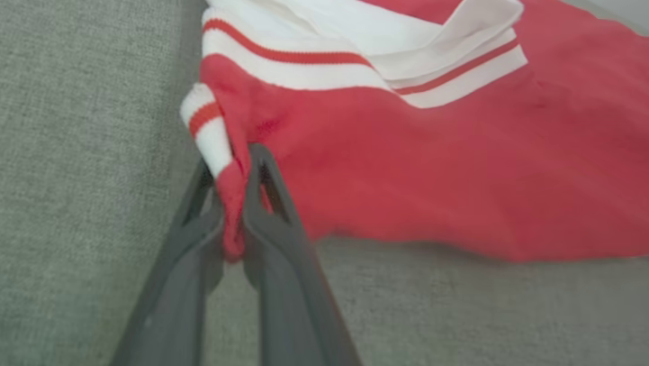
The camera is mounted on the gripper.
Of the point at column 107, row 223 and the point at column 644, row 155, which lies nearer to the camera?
point at column 107, row 223
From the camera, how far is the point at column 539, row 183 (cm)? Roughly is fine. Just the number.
20
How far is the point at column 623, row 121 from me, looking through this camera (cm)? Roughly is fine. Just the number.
24
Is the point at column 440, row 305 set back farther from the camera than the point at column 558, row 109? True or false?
False.
